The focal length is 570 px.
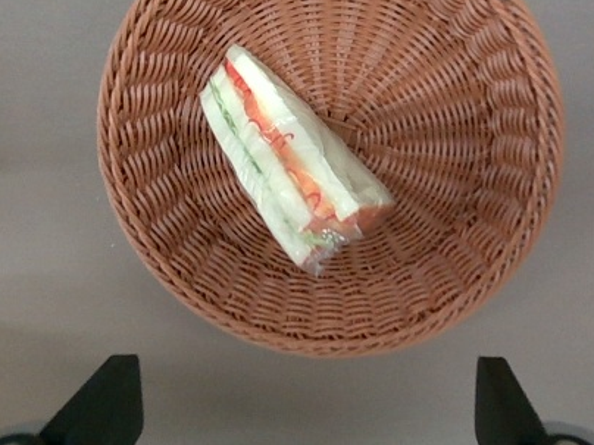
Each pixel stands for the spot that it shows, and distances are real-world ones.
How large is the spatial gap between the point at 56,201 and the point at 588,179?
0.395 meters

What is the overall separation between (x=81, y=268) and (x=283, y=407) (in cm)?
19.8

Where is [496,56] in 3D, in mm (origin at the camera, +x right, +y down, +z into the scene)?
(126, -105, 343)

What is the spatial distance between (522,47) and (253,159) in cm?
16.9

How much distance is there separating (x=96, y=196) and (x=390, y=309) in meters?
0.233

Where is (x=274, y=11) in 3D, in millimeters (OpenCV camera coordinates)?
(-15, -139, 367)

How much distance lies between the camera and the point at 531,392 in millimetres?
461

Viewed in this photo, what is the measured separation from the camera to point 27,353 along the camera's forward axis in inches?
19.61

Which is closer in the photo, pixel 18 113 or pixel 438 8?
pixel 438 8

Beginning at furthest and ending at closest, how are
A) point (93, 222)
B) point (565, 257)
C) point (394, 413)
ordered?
1. point (394, 413)
2. point (93, 222)
3. point (565, 257)

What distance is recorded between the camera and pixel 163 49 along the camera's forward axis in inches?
14.38

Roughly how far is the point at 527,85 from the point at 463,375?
246mm

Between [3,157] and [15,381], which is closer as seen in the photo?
[3,157]

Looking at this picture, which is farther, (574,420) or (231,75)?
(574,420)

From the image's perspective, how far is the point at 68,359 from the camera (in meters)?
0.496

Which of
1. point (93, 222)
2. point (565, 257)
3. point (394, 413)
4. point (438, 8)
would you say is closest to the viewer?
point (438, 8)

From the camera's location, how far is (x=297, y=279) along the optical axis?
432 millimetres

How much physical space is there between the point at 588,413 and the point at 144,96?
0.426 m

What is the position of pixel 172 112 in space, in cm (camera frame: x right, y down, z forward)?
(-8.4, -7.6, 39.8)

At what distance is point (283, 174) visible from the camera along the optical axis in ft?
1.020

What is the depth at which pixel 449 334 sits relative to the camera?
17.73 inches

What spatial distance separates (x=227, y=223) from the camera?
0.425 metres

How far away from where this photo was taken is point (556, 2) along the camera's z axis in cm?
35.6
